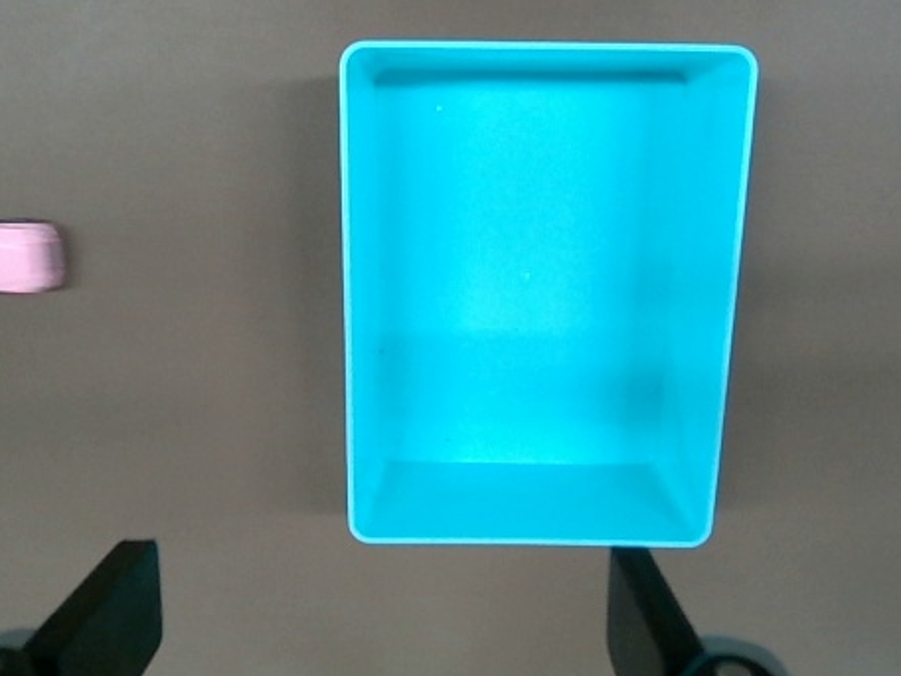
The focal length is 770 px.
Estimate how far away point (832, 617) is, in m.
0.608
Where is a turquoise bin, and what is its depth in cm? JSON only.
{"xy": [544, 192], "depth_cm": 53.3}
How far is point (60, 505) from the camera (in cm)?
60.0
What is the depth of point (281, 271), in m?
0.554
